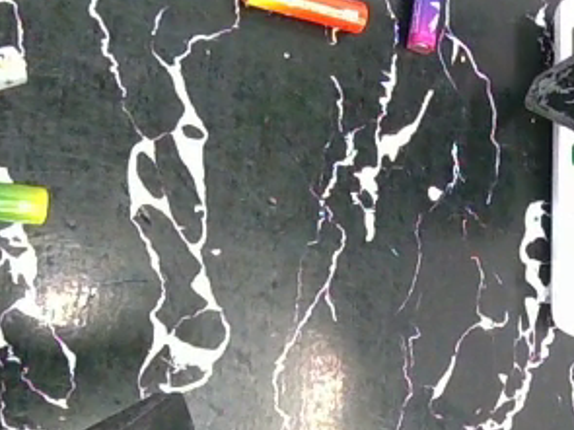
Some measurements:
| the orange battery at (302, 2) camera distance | 10 in |
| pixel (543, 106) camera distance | 12 in |
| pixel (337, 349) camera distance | 11 in |
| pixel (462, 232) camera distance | 12 in |
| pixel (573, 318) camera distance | 12 in |
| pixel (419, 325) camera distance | 11 in |
